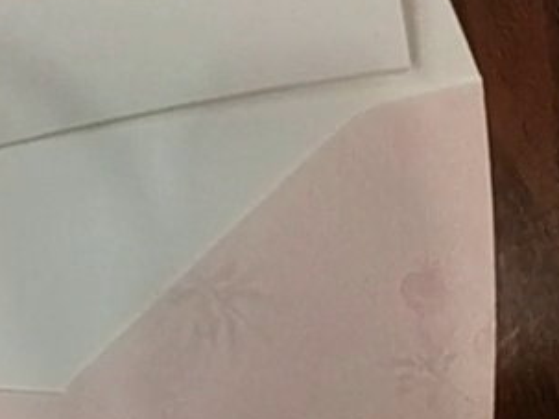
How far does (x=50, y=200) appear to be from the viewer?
0.341 ft

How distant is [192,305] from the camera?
0.099 m

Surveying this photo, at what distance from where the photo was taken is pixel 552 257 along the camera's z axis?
9.1 cm

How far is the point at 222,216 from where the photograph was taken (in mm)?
99

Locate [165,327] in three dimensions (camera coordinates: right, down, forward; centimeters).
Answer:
(-1.9, 1.9, 9.9)

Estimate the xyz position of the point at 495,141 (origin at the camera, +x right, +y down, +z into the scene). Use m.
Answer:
(0.034, -0.011, 0.093)

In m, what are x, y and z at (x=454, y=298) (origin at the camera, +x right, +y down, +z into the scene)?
(0.027, 0.013, 0.093)

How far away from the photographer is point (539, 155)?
92mm

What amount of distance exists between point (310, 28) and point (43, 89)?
47 mm

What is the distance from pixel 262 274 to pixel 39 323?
0.041 metres

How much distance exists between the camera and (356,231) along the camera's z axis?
9.6cm

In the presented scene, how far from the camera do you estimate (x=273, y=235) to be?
0.098m

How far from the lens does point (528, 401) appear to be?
0.089m

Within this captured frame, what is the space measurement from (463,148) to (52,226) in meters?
0.070

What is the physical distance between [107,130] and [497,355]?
0.073m

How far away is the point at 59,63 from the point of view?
10.2 centimetres
